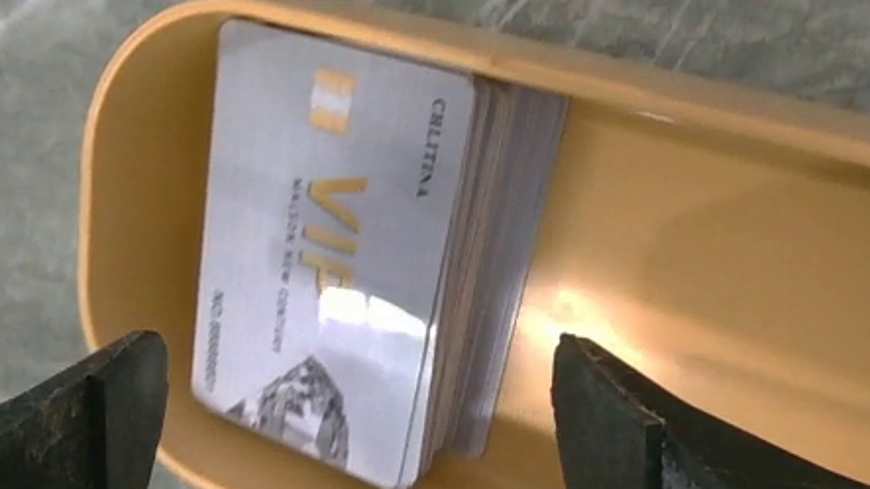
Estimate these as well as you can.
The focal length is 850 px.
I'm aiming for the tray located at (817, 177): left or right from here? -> right
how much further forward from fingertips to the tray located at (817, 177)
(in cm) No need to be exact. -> Roughly 2 cm ahead of the tips.
